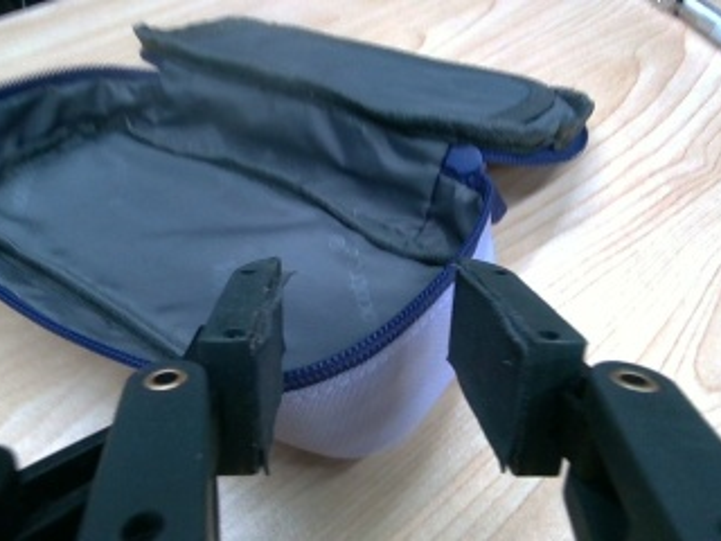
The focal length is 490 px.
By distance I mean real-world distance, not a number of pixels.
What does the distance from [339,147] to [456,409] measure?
113 millimetres

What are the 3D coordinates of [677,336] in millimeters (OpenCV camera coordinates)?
(106, 22, 173)

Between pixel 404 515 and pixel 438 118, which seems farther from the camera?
pixel 438 118

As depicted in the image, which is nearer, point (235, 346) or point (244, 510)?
point (235, 346)

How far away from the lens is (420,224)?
7.63 inches

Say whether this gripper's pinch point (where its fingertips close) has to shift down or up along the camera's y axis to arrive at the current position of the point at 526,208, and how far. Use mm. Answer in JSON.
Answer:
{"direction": "up", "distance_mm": 33}

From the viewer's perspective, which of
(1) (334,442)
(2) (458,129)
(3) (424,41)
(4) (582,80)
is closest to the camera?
(1) (334,442)

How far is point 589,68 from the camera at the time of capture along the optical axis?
274 mm

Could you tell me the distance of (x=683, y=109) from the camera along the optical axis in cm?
25.1

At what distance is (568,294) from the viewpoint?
0.184 metres

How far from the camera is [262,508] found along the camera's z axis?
0.454 feet

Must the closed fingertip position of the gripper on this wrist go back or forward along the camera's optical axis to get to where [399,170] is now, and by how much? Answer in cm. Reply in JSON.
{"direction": "forward", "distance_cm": 8.0}

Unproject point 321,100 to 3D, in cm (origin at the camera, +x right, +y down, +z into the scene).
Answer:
(-1.7, -7.1, 20.3)

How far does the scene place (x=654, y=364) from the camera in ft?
0.547

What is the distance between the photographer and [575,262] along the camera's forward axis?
0.631 ft

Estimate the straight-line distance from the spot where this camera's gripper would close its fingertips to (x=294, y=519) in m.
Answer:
0.069

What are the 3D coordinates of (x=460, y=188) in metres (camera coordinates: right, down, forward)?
(0.037, -0.030, 0.185)

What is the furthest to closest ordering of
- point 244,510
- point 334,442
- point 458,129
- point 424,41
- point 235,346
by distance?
point 424,41 → point 458,129 → point 244,510 → point 334,442 → point 235,346

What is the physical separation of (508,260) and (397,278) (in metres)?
0.045

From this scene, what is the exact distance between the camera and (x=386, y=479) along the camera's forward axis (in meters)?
0.144

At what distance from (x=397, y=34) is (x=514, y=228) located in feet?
0.551

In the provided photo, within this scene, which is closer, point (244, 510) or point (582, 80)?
point (244, 510)

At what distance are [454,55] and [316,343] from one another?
8.07 inches

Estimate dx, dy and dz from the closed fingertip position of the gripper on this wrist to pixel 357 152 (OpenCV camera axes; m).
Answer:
(-0.002, -0.056, 0.087)

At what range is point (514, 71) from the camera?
275 millimetres

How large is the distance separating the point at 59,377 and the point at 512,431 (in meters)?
0.154
